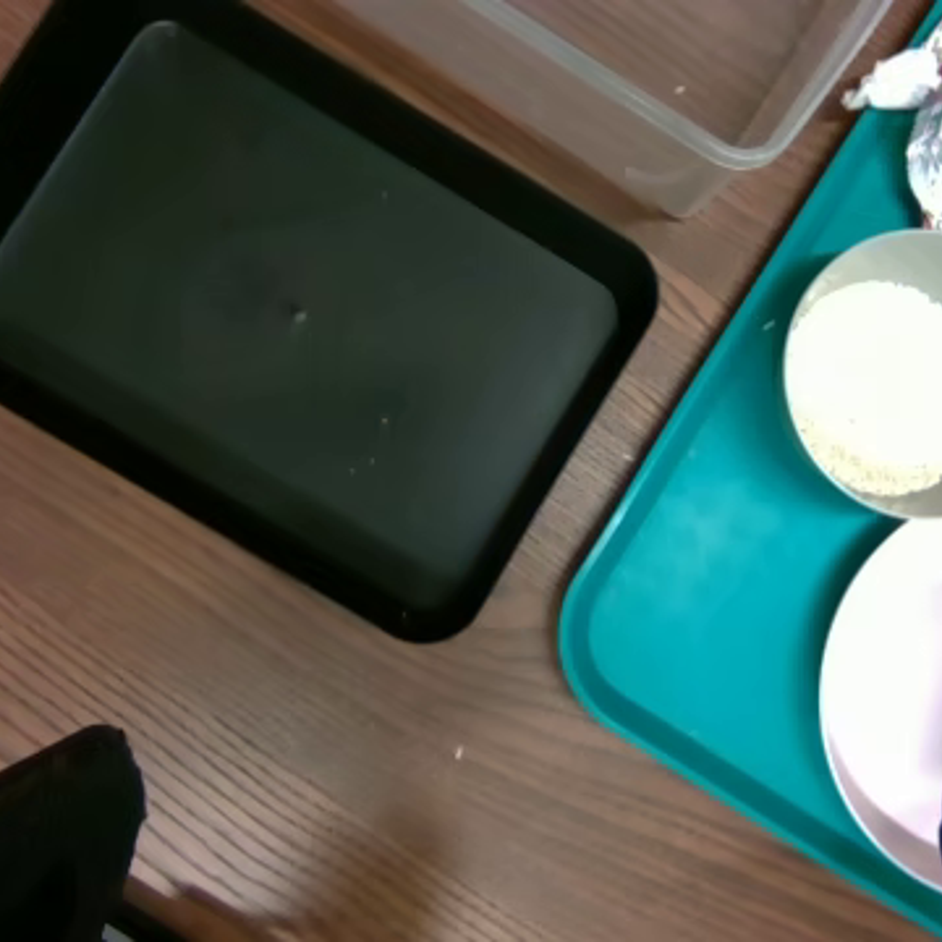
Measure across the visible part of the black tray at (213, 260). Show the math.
True span ≈ 20.1 cm
Edges: (147, 488), (383, 92)
Span in pixels = √((383 - 147)² + (488 - 92)²) = 461 px
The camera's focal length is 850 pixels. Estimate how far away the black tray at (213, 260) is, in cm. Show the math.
Distance = focal length × true span / span in pixels = 850 × 20.1 / 461 = 37.1 cm
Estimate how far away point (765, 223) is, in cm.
39.3
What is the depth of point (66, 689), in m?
0.364
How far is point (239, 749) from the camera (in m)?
0.369
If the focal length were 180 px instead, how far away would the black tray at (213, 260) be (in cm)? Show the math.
Distance = focal length × true span / span in pixels = 180 × 20.1 / 461 = 7.8 cm
